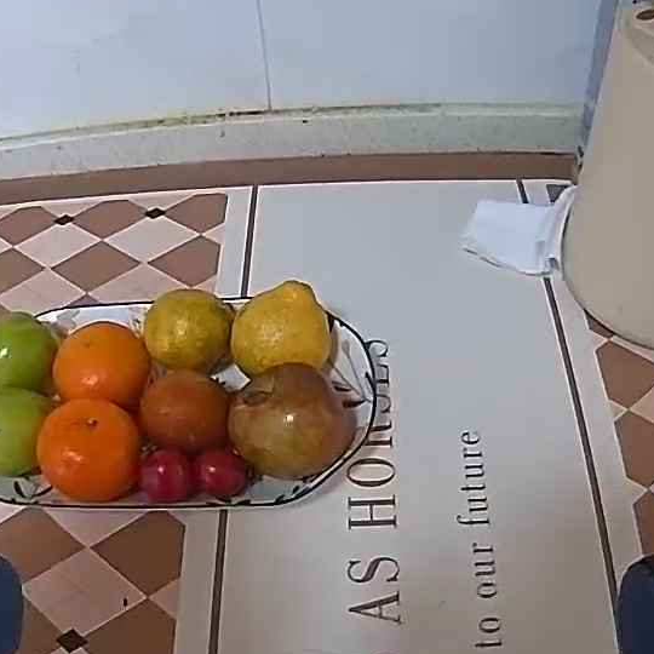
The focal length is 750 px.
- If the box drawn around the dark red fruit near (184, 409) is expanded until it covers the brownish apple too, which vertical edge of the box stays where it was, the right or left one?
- left
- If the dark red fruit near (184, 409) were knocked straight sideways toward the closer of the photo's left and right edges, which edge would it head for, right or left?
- left
